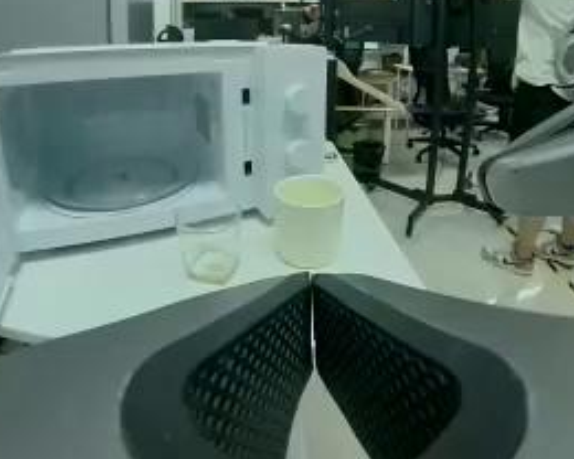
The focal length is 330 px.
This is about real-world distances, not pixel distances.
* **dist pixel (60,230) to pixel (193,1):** 341.5 cm
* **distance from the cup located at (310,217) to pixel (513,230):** 193.9 cm
